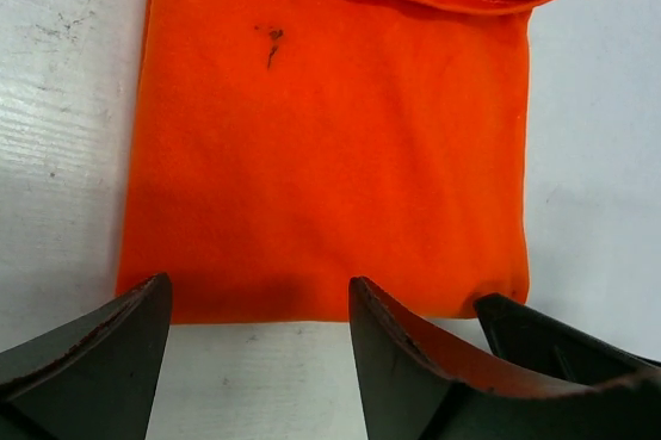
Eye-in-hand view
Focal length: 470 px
Question: So how far away from us is the fabric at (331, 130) in this picture, in cm? Format: JSON
Answer: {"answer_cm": 19.9}

Question: Give the horizontal offset in the image from the fingertips to the fabric. Measure in cm. Format: JSON Count right as positive.
Answer: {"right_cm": 2.7}

